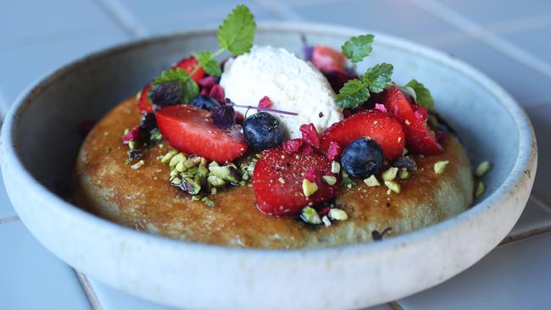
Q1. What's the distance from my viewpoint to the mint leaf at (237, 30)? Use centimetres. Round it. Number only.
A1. 38

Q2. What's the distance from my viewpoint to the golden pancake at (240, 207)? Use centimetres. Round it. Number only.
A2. 34

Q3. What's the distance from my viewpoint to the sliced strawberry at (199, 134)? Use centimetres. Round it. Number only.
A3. 36

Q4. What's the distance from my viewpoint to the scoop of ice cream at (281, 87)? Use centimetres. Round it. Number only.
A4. 37

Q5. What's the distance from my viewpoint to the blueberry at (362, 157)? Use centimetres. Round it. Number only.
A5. 34

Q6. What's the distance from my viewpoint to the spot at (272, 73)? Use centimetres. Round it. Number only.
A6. 37

